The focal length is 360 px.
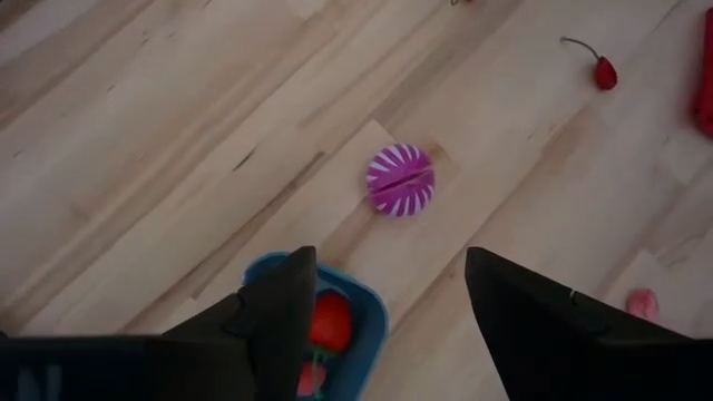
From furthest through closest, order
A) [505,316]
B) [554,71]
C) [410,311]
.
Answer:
[554,71]
[410,311]
[505,316]

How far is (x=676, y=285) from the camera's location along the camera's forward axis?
0.36 m

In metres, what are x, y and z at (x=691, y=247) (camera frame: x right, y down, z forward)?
(0.335, 0.044, 0.360)

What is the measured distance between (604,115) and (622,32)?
3.44 inches

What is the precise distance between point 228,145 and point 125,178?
0.08 m

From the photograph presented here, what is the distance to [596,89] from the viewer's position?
34.7cm

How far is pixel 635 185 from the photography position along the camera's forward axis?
35.1cm

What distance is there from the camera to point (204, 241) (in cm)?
28.4

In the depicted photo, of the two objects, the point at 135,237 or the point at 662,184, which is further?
the point at 662,184

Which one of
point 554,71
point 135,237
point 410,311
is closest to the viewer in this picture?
point 135,237

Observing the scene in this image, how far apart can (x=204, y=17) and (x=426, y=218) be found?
247 mm

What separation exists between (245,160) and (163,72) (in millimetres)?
93

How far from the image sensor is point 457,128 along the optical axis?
0.32m

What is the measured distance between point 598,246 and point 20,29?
515mm

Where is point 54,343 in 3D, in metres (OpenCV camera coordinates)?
(-0.030, 0.014, 0.035)

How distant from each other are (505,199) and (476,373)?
15.8 centimetres

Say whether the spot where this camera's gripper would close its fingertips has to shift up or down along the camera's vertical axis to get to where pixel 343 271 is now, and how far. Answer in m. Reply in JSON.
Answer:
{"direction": "down", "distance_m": 0.037}

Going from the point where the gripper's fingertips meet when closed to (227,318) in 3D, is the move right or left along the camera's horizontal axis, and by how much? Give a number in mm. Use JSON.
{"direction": "left", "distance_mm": 33}

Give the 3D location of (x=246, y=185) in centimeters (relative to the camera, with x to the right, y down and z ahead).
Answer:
(-9.0, -1.5, 29.0)

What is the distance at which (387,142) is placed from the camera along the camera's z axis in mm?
311

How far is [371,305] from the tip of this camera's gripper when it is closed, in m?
0.16

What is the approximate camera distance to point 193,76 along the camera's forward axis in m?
0.29

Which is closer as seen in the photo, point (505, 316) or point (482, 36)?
point (505, 316)

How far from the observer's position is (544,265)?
0.33m

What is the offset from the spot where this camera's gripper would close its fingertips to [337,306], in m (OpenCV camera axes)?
(-0.027, 0.057, 0.158)

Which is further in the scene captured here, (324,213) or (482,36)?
(482,36)

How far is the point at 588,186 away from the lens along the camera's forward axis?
1.122 ft
